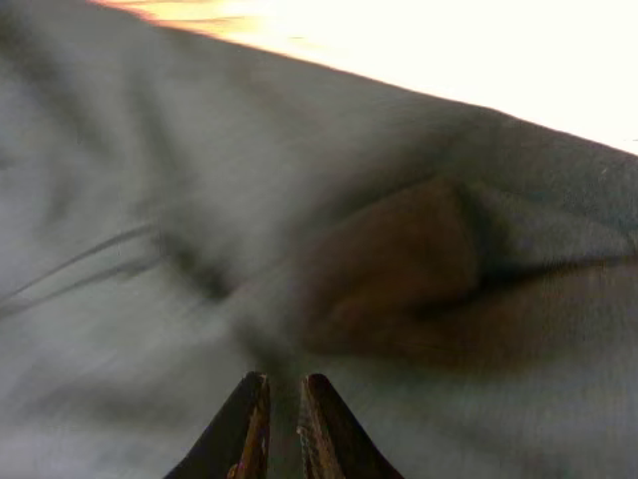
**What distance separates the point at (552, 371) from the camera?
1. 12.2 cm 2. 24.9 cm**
1.

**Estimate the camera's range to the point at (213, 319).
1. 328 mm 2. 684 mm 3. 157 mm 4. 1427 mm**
3.

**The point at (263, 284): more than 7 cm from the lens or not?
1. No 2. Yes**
2.

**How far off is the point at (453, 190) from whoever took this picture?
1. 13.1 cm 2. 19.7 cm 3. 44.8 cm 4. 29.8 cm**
1.

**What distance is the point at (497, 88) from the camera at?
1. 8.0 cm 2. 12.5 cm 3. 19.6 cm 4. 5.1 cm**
2.

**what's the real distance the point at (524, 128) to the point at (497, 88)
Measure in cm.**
1.3 cm.

